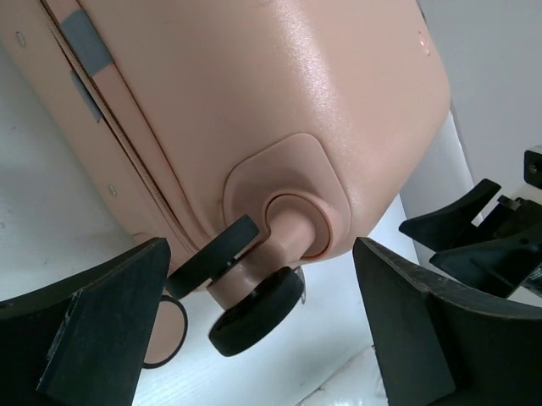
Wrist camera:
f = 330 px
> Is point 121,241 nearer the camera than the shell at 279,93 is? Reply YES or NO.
NO
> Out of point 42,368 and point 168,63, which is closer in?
point 42,368
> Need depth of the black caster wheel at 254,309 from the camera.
approximately 5.8 inches
